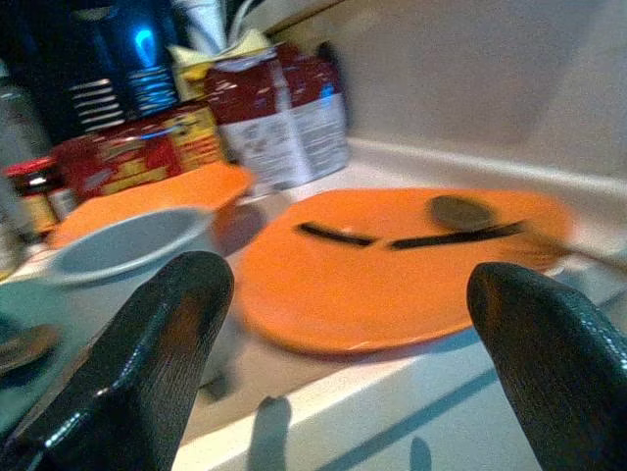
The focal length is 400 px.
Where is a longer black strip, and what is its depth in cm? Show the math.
Position in the image: (502, 231)
Endpoints: (389, 248), (522, 227)
Apparent size = √((522 - 389)² + (248 - 227)²) = 135 px
Actual size ≈ 9.0 cm
Distance from the camera = focal length · actual size / apparent size = 400 · 9.0 / 135 = 26.7 cm
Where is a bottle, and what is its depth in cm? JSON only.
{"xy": [24, 141], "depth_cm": 48.4}
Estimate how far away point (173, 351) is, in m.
0.070
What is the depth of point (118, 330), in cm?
6.4
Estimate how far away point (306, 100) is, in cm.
48.4
